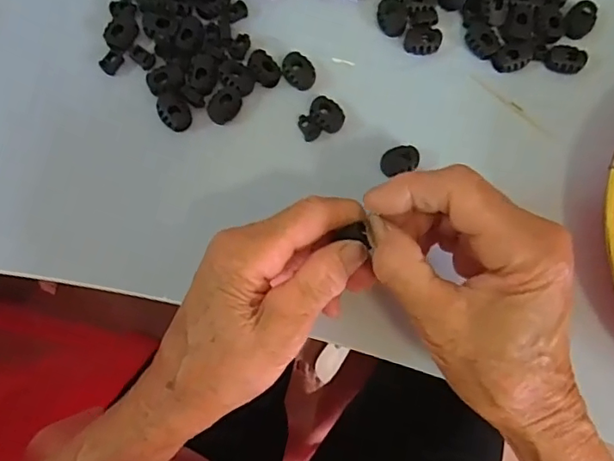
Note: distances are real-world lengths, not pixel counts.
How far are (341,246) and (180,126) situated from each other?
0.126 meters

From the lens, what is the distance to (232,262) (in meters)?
0.227

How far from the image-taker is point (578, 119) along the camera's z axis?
0.314 m

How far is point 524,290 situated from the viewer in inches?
8.28

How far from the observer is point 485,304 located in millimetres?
215

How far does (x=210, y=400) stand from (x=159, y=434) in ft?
0.102

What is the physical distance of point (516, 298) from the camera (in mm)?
211

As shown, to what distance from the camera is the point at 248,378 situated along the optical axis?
227 mm

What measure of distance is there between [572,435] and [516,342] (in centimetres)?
4.7

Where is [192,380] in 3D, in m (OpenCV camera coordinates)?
(-0.050, 0.065, 0.227)

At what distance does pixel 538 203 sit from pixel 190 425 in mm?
222

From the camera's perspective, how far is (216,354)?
0.223 meters

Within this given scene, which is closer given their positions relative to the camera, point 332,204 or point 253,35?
point 332,204

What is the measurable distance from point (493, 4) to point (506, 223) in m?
0.169

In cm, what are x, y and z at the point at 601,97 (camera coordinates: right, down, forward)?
(17.3, -7.8, 31.4)

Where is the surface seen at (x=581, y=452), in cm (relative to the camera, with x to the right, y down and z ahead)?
(11.1, 9.0, 21.7)

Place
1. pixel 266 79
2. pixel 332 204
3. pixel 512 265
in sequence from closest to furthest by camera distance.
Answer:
pixel 512 265, pixel 332 204, pixel 266 79

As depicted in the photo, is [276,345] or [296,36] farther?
[296,36]

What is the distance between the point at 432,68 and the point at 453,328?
17.4 centimetres

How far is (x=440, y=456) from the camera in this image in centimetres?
45.4

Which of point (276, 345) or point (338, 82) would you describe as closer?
point (276, 345)

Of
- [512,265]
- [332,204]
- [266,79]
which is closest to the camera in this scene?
[512,265]

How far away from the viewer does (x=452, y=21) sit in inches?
12.82
